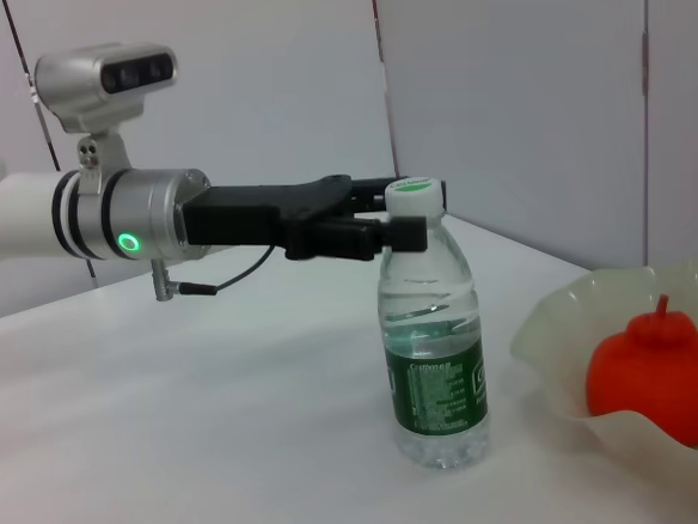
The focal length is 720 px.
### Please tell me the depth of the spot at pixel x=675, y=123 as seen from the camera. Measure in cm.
55.5 centimeters.

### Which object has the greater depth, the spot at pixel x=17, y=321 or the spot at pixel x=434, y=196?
The spot at pixel x=17, y=321.

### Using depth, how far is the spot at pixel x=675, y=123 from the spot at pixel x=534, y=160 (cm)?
17.2 centimeters.

